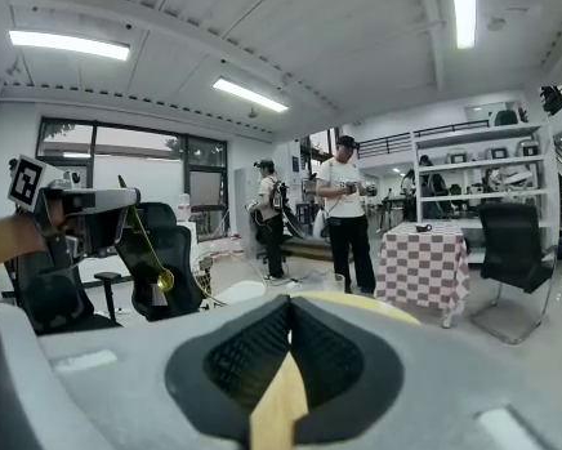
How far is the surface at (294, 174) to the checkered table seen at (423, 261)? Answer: 4.56 m or so.
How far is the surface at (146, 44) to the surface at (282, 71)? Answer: 1.82 m or so.
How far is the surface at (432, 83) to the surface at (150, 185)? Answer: 5.49 m or so.
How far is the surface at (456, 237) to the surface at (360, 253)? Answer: 1.08 m or so.
